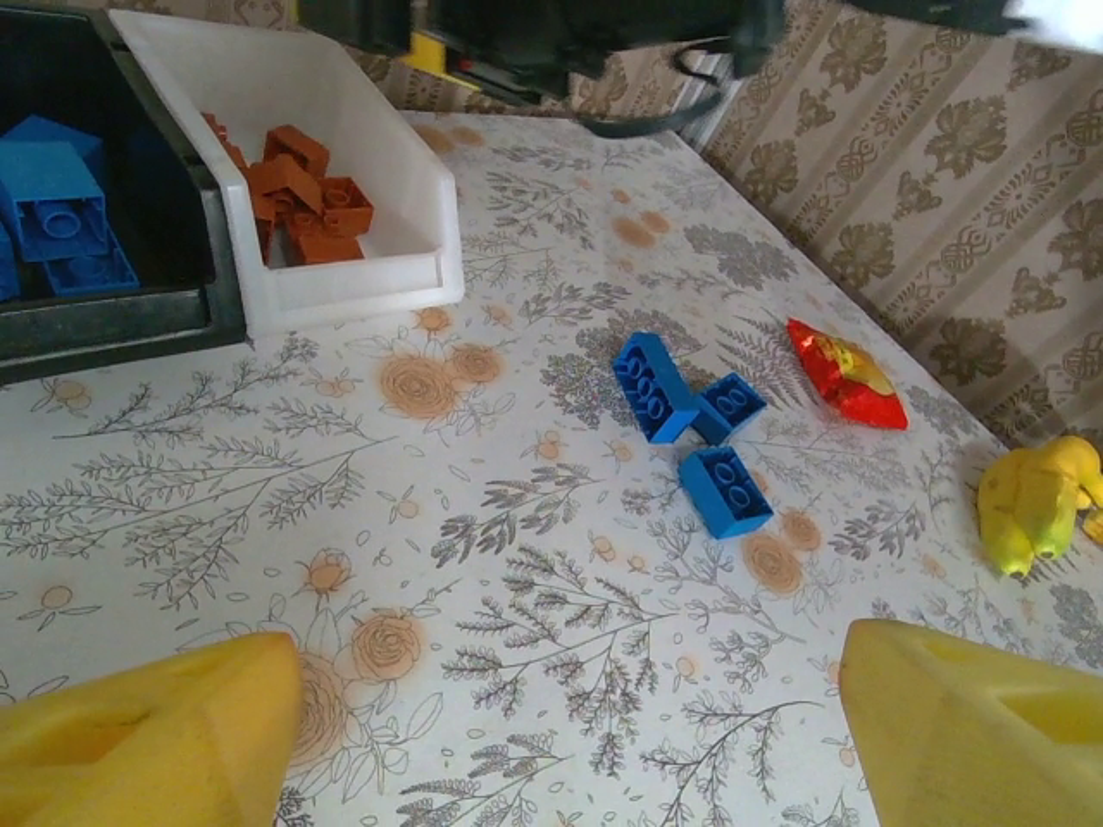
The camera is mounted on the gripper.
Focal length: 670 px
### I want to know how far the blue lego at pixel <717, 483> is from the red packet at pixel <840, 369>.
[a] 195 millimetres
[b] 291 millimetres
[a]

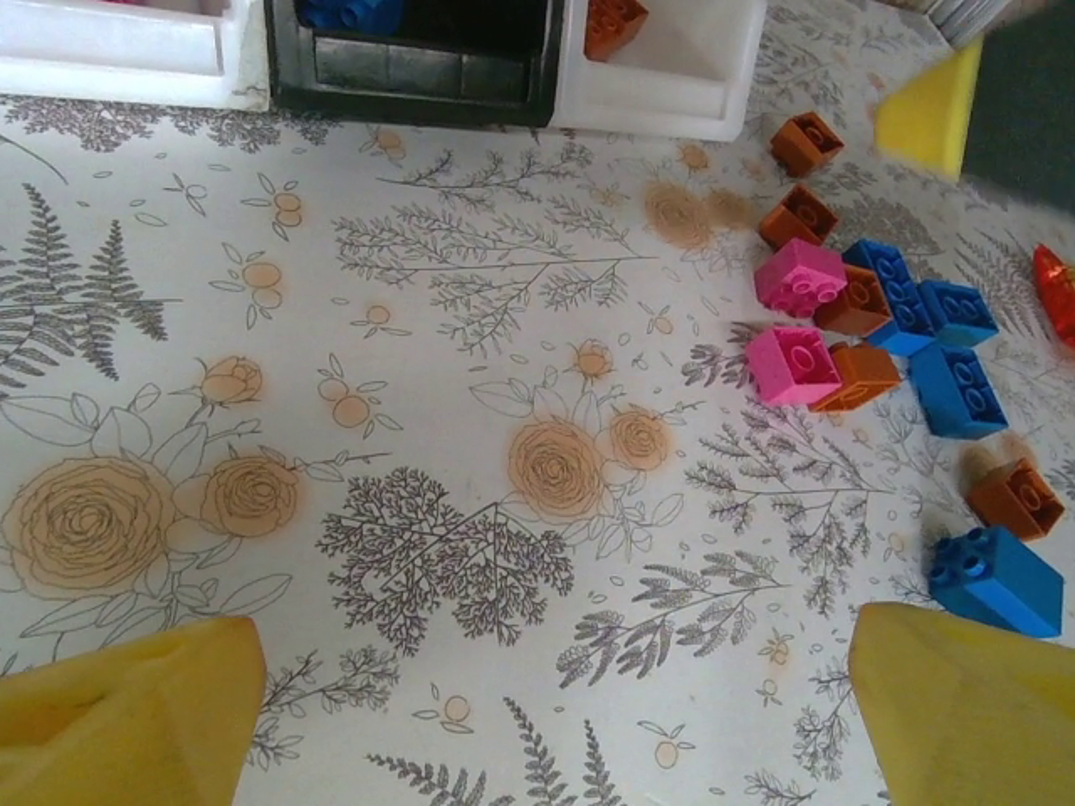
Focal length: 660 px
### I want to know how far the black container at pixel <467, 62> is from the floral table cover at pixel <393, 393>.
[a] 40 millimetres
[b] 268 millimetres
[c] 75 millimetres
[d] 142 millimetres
[d]

